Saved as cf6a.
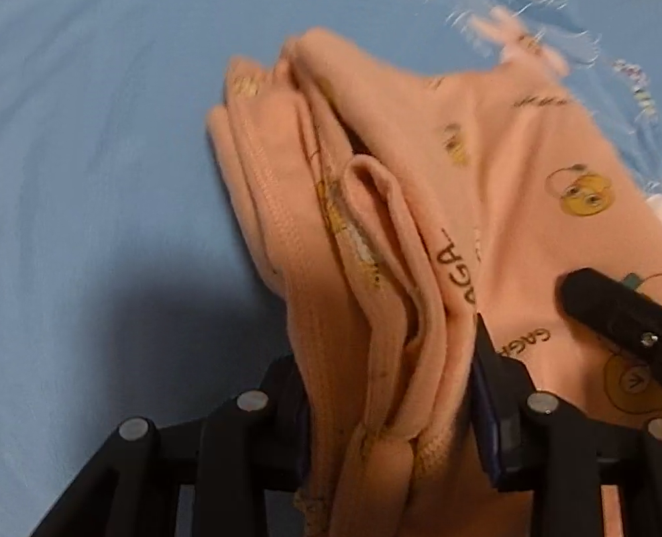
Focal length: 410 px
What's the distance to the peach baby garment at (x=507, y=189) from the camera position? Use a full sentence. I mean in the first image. The peach baby garment at (x=507, y=189) is at a depth of 158 millimeters.
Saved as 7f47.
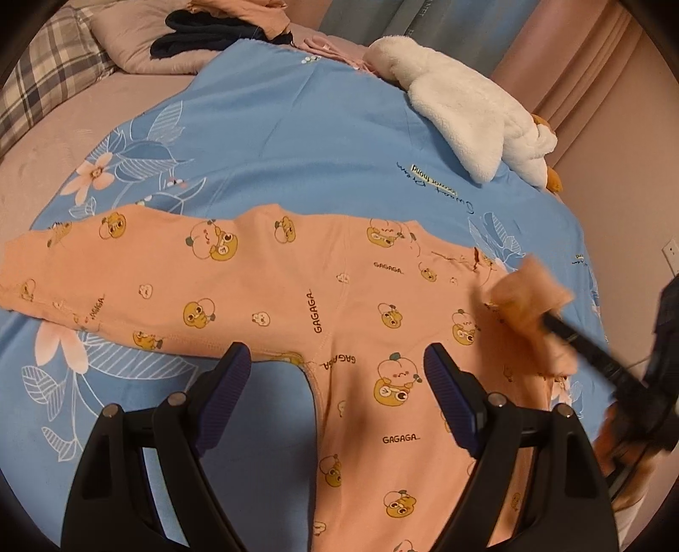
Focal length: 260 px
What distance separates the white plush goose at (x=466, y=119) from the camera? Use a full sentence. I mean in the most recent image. The camera is separated from the white plush goose at (x=466, y=119) by 412 millimeters.
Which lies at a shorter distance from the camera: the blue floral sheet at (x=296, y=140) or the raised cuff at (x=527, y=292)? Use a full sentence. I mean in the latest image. Of the blue floral sheet at (x=296, y=140) and the raised cuff at (x=527, y=292), the lower depth value goes to the raised cuff.
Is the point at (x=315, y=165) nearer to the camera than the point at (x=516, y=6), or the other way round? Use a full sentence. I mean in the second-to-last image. Out of the point at (x=516, y=6) and the point at (x=315, y=165), closest to the camera is the point at (x=315, y=165).
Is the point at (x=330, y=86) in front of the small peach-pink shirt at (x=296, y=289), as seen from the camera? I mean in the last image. No.
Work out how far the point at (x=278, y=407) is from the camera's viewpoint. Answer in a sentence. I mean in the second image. The distance from the camera to the point at (x=278, y=407) comes out to 158 millimeters.
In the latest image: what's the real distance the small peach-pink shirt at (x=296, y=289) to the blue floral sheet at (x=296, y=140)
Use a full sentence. The distance of the small peach-pink shirt at (x=296, y=289) from the blue floral sheet at (x=296, y=140) is about 237 millimeters.
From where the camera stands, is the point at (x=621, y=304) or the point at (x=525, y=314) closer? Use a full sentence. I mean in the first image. In the depth comparison of the point at (x=621, y=304) and the point at (x=525, y=314), the closer one is the point at (x=621, y=304).
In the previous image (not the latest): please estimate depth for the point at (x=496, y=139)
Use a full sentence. The camera sees the point at (x=496, y=139) at a depth of 169 millimeters.
